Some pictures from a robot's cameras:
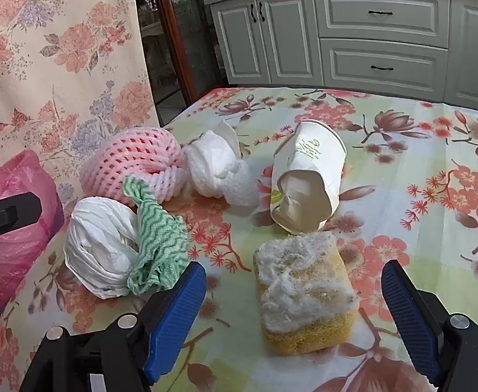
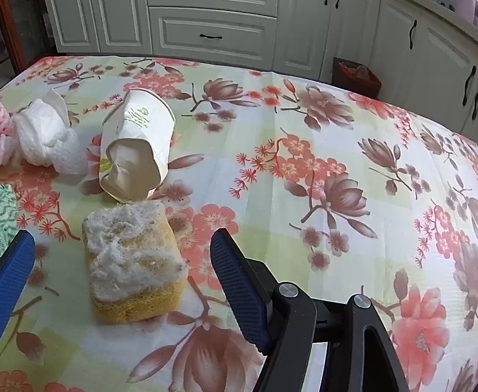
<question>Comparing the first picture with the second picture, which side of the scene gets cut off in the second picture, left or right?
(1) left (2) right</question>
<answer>1</answer>
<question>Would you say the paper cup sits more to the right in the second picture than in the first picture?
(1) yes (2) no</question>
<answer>2</answer>
